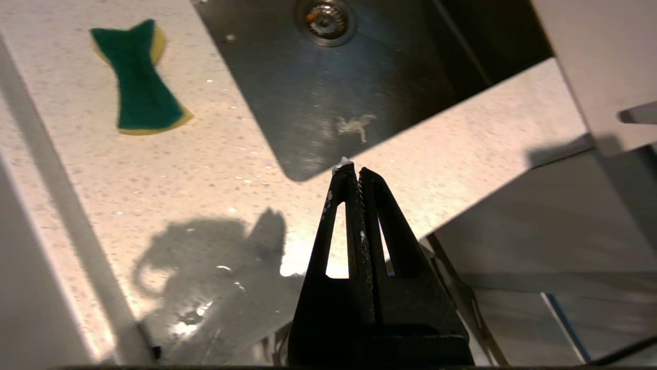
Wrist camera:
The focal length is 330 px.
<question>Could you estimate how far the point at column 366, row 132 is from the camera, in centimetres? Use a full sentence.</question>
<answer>Relative to the camera, the point at column 366, row 132 sits at a depth of 56 cm.</answer>
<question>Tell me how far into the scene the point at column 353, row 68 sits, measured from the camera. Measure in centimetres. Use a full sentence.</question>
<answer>The point at column 353, row 68 is at a depth of 59 cm.</answer>
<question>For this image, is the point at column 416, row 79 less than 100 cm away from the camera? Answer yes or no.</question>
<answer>yes</answer>
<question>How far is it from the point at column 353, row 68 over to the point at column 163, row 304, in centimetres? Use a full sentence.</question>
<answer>A straight line from the point at column 353, row 68 to the point at column 163, row 304 would be 48 cm long.</answer>
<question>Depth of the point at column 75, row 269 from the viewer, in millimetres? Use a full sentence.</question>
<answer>Relative to the camera, the point at column 75, row 269 sits at a depth of 211 mm.</answer>
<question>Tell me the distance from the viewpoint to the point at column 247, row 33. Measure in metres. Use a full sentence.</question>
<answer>From the lens, the point at column 247, row 33 is about 0.57 m away.</answer>
